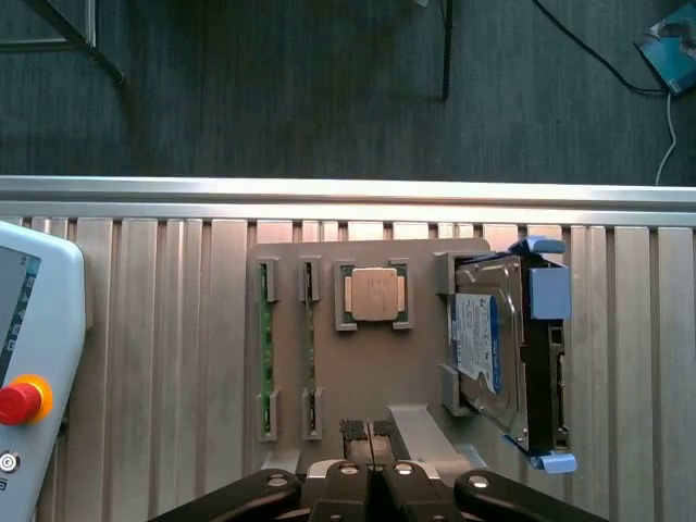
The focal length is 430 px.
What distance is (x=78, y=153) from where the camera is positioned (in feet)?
3.93

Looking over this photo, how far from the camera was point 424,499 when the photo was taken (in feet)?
0.30

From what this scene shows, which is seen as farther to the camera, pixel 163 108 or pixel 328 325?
pixel 163 108

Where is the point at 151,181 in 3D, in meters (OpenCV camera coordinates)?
(-0.174, -0.076, 0.378)

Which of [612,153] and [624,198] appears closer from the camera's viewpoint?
[624,198]

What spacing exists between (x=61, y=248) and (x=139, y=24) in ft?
3.93

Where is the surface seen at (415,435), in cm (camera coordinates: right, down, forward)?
(4.8, 11.9, 30.0)

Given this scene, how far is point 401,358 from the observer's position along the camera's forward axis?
1.200ft

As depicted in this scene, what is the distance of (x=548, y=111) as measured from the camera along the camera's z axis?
126.1cm

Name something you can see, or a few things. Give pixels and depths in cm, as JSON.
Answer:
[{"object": "ram", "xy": [309, 350], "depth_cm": 35.2}, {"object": "tray", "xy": [371, 375], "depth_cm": 36.4}, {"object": "processor", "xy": [373, 293], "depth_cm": 35.4}, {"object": "twin stick", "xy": [262, 350], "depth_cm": 33.8}]

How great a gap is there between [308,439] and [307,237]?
0.566 feet

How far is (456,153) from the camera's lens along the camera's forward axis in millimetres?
1241

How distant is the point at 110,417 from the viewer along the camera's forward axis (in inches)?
14.47

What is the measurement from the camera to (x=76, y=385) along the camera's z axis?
1.209 ft

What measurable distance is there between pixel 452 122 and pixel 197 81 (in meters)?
0.75

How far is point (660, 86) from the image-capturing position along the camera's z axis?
50.50 inches

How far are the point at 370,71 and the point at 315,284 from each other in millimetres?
1080
